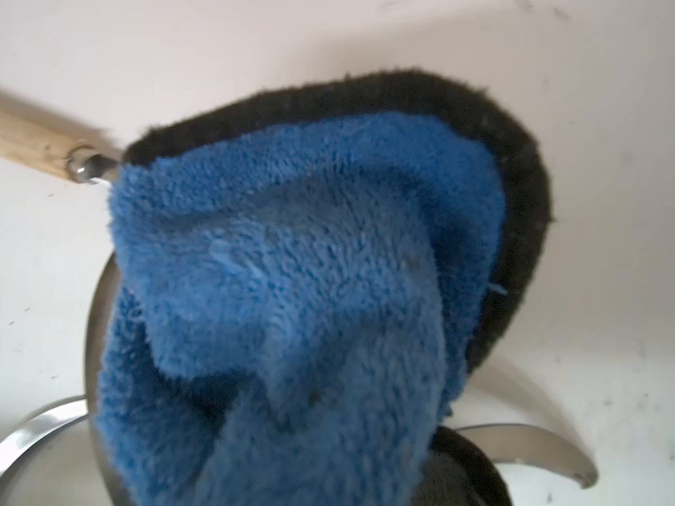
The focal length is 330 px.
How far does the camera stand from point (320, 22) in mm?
181

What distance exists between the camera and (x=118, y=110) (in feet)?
0.595

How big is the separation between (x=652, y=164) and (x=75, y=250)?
290 millimetres

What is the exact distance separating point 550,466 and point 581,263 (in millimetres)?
84

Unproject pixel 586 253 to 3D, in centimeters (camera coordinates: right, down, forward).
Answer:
(11.1, 0.1, 16.3)

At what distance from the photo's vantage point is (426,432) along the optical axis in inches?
2.42

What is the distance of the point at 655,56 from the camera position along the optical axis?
0.171 m

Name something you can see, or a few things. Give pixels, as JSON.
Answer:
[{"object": "rag", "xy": [285, 277]}]

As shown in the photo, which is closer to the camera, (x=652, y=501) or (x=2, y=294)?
(x=652, y=501)

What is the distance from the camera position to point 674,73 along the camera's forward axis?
0.169 meters

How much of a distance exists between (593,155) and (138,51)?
242 millimetres

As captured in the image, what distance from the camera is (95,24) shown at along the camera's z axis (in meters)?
0.188

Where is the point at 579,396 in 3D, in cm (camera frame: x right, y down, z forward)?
(10.5, 5.9, 15.7)

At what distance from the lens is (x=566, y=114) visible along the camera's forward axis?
17.0 cm

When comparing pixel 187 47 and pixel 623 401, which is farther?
pixel 187 47

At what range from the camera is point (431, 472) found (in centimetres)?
8.0
